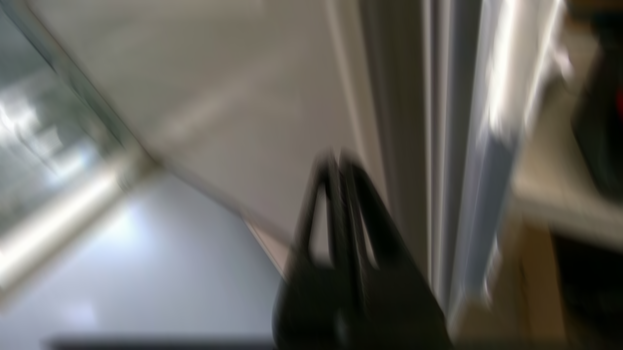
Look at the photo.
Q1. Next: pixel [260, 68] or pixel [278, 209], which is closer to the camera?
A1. pixel [260, 68]

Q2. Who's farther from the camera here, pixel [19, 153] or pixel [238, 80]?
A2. pixel [19, 153]

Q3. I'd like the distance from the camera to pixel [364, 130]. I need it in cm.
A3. approximately 17.6cm

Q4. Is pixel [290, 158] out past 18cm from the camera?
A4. yes

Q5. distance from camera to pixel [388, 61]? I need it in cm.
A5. approximately 14.0cm

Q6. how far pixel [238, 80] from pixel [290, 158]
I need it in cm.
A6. approximately 7.0cm

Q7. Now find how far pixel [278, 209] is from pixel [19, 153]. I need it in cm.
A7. approximately 44.2cm

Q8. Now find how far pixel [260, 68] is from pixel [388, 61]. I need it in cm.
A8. approximately 9.1cm

